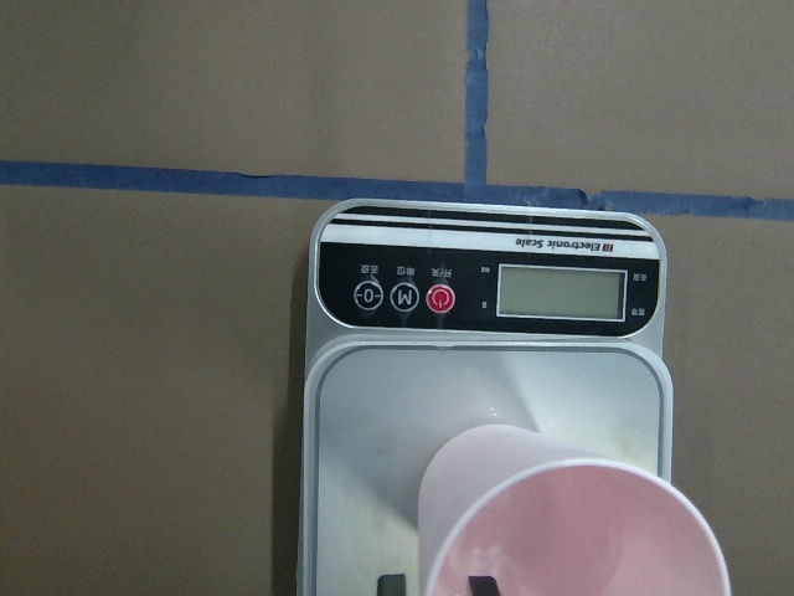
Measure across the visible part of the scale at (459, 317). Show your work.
Actual size ≈ 14.3 cm
Edges: (305, 396), (671, 409)
Size in the image = √((671 - 305)² + (409 - 396)²) = 366 px
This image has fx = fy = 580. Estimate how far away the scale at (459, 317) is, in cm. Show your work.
Distance = focal length · actual size / size in the image = 580 · 14.3 / 366 = 22.7 cm
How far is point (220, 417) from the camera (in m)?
0.25
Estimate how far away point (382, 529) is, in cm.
22.0
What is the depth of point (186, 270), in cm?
24.4
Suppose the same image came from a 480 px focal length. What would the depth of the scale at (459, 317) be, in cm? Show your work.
Distance = focal length · actual size / size in the image = 480 · 14.3 / 366 = 18.8 cm
